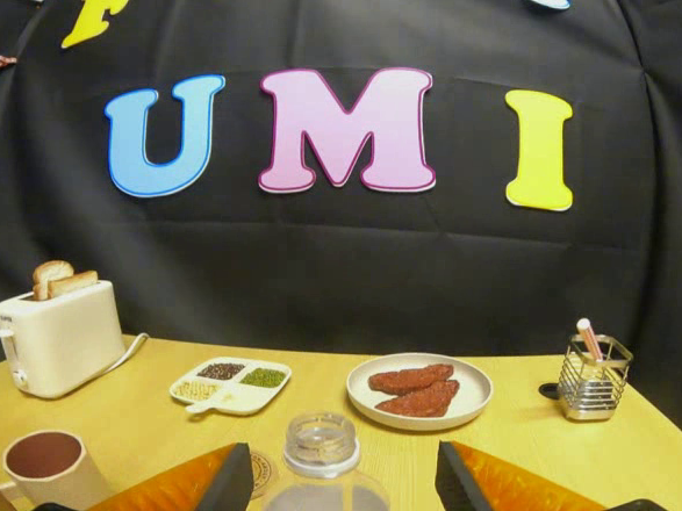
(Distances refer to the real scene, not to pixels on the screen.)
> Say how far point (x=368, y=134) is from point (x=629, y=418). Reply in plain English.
My estimate is 706 millimetres.
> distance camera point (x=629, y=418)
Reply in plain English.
I'd say 335 millimetres.
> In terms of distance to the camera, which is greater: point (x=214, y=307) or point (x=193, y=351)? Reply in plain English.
I think point (x=214, y=307).
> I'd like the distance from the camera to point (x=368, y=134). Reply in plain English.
About 719 millimetres from the camera.
